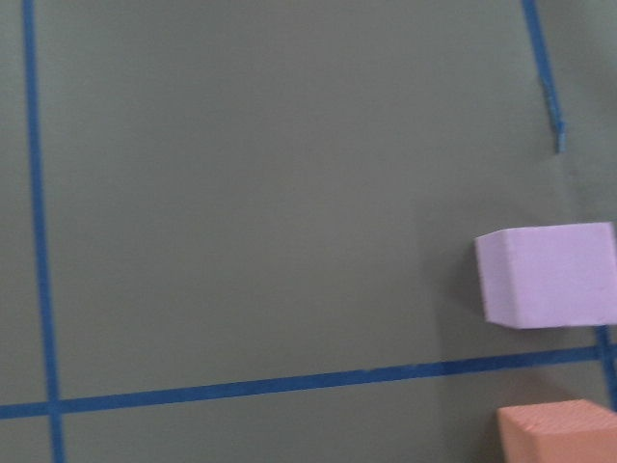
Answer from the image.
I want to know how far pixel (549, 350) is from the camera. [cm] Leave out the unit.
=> 31.6
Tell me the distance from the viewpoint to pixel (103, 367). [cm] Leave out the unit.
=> 33.5
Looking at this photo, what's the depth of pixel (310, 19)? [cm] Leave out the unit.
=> 35.6
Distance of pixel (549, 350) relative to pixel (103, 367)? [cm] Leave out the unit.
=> 32.5
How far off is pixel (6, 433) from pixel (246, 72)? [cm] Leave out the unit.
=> 33.0
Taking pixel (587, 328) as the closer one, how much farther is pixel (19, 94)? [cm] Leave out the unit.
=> 4.8
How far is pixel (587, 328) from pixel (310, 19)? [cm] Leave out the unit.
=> 31.0
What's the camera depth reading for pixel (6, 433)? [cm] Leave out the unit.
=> 33.4
